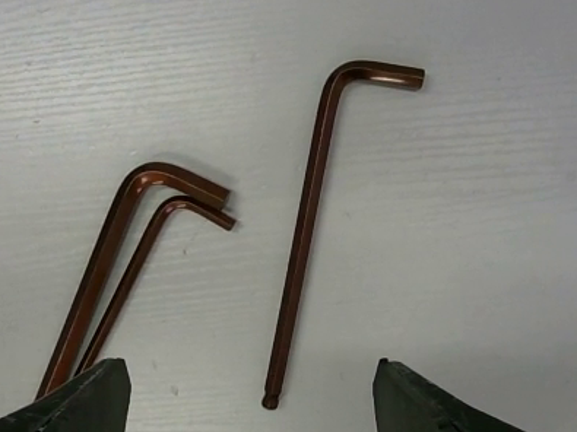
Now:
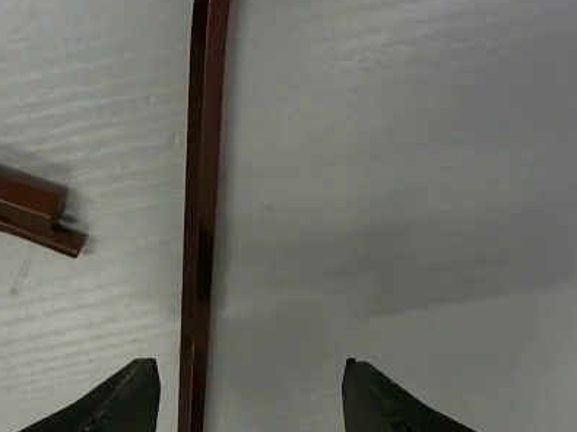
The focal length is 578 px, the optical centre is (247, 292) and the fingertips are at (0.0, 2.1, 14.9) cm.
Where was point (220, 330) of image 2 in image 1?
[307, 294]
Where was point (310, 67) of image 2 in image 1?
[379, 136]
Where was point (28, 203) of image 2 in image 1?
[211, 191]
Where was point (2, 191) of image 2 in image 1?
[198, 183]
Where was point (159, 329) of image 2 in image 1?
[269, 289]
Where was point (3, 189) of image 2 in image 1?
[199, 182]
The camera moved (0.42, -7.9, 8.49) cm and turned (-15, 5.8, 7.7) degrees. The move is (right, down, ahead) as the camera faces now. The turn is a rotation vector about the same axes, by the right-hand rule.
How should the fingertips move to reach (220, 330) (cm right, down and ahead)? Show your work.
In image 1: (307, 294)
Lens distortion: small
Corrected for the turn = (307, 294) rotated by (15, -5.8, -7.7) degrees = (238, 136)
Disparity in y = 136 - 330 = -194 px
Pixels from centre = 136 - 292 = -156 px
Depth = (focal length · move down - pixels from centre · move ahead) / disparity = (578 · (-7.9) - (-156) · 8.49) / (-194) = (-4566.2 - (-1324.44)) / (-194) = -3241.76 / (-194) = 16.7 cm
Right of the camera = (x - centre x) · depth / focal length = (220 - 247) · 16.7 / 578 = -0.8 cm
Down from the camera = (y - centre y) · depth / focal length = (330 - 292) · 16.7 / 578 = 1.1 cm
From the fingertips = (right, down, depth) - fingertips = (-0.8, 1.1, 16.7) - (0.0, 2.1, 14.9) = (-0.8, -1.0, 1.8) cm
Is that point where the fingertips would close? no
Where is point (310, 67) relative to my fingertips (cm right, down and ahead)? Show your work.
In image 1: (379, 136)
Lens distortion: small
Corrected for the turn = (379, 136) rotated by (15, -5.8, -7.7) degrees = (295, -53)
Disparity in y = -53 - 67 = -120 px
Pixels from centre = -53 - 292 = -345 px
Depth = (focal length · move down - pixels from centre · move ahead) / disparity = (578 · (-7.9) - (-345) · 8.49) / (-120) = (-4566.2 - (-2929.05)) / (-120) = -1637.15 / (-120) = 13.6 cm
Right of the camera = (x - centre x) · depth / focal length = (310 - 247) · 13.6 / 578 = 1.5 cm
Down from the camera = (y - centre y) · depth / focal length = (67 - 292) · 13.6 / 578 = -5.3 cm
From the fingertips = (right, down, depth) - fingertips = (1.5, -5.3, 13.6) - (0.0, 2.1, 14.9) = (1.5, -7.4, -1.3) cm
Is that point where the fingertips would close? no
